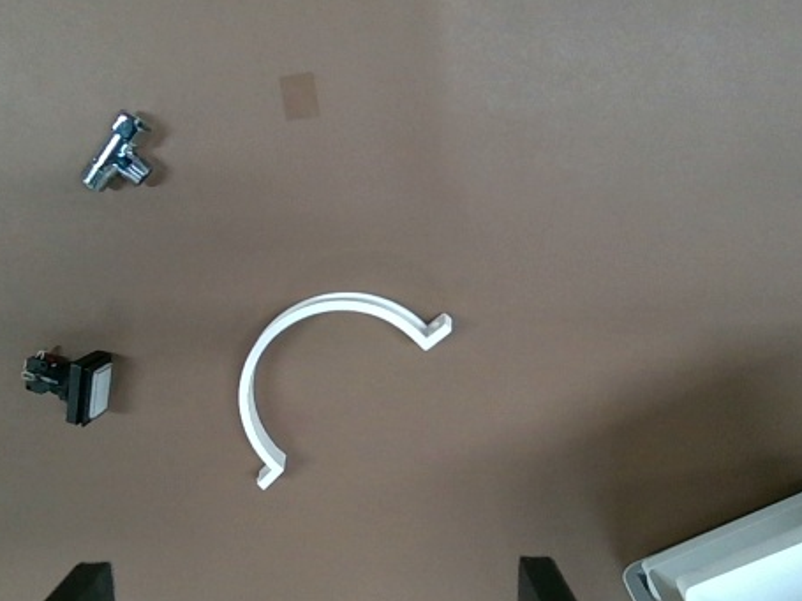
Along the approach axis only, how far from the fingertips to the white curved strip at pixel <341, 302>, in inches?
13.5
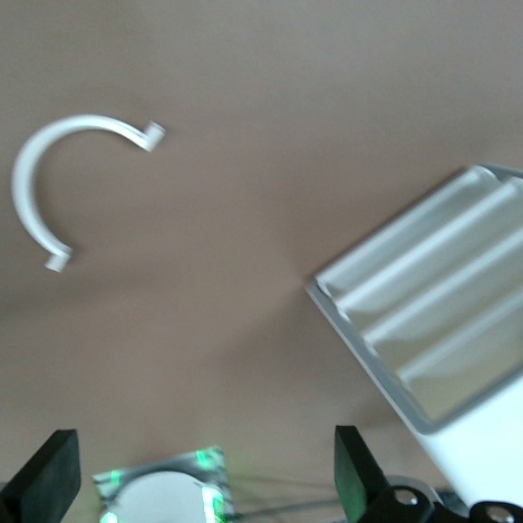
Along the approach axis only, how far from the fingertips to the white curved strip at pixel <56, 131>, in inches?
11.5
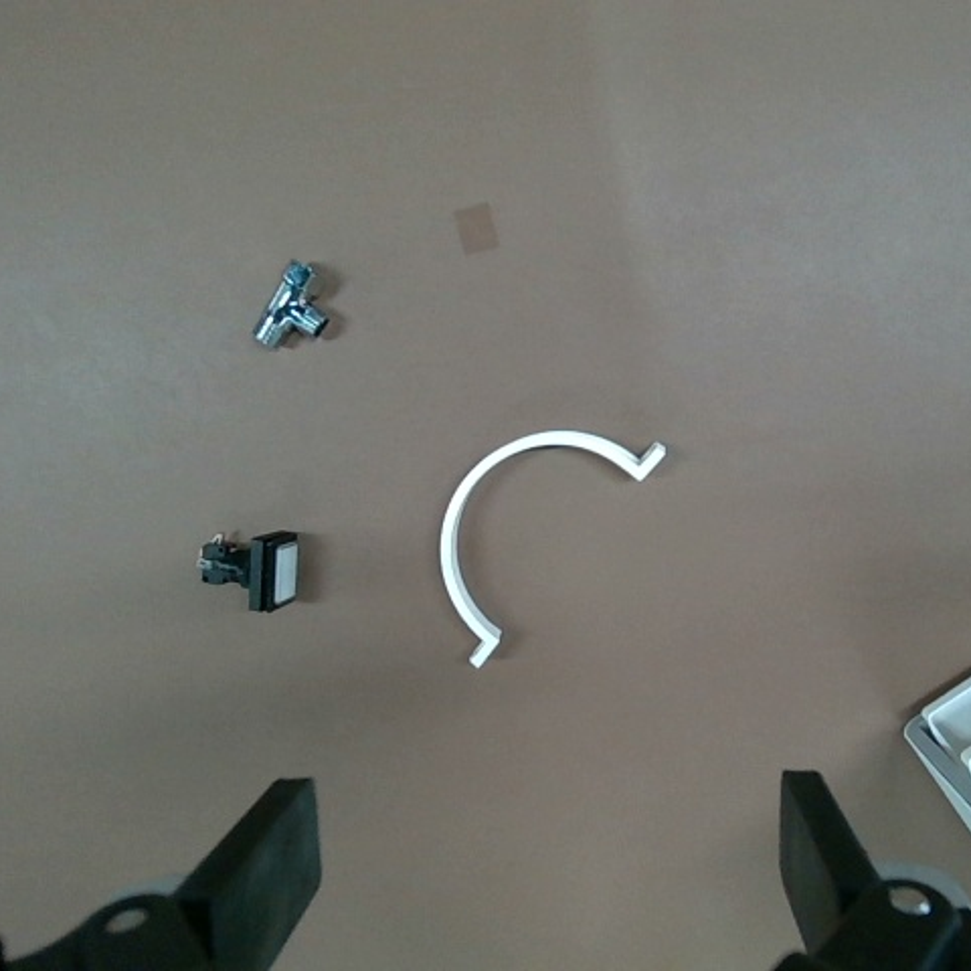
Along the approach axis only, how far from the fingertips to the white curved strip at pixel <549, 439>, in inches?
14.8
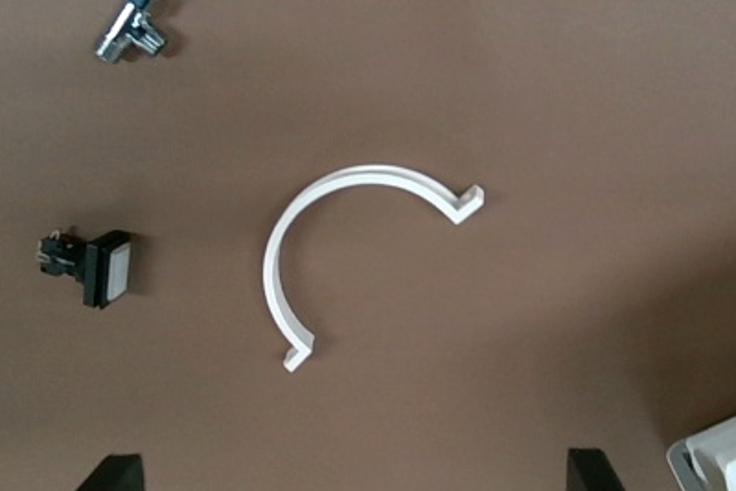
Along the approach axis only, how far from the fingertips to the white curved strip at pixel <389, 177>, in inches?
13.4
